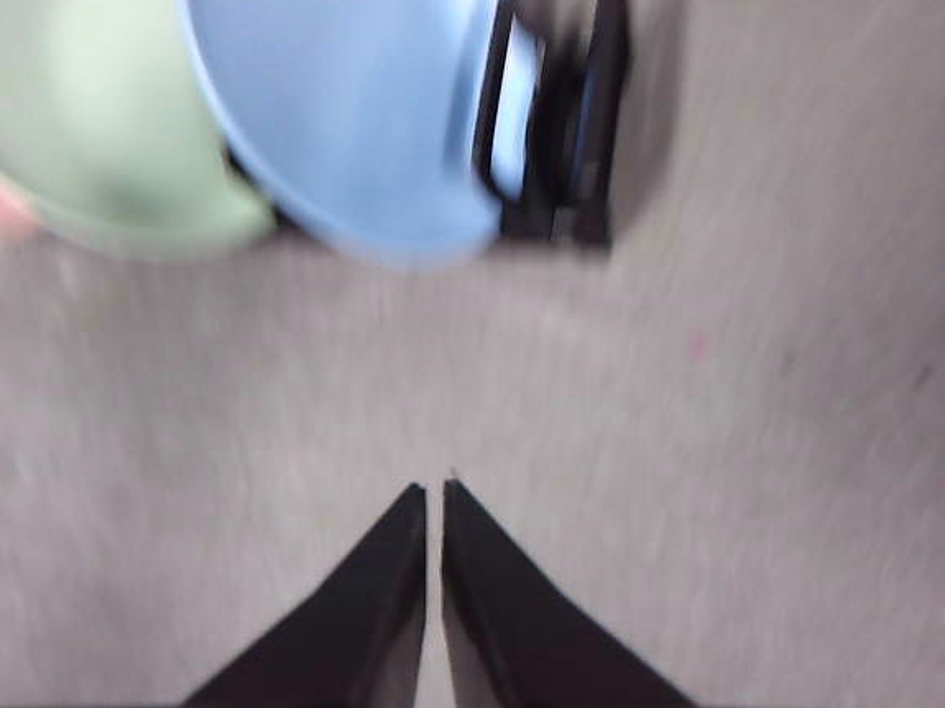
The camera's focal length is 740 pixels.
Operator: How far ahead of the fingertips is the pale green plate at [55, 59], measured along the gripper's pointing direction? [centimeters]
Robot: About 28.6 centimeters
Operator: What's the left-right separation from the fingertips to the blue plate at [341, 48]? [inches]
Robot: Left by 1.7 inches
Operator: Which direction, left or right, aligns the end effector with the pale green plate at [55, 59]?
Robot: Left
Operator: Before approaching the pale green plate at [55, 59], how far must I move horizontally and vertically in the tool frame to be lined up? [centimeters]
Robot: Left by 18.6 centimeters and up by 6.3 centimeters
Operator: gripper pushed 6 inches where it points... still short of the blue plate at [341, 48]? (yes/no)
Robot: Yes
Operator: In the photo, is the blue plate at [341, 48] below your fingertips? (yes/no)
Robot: No
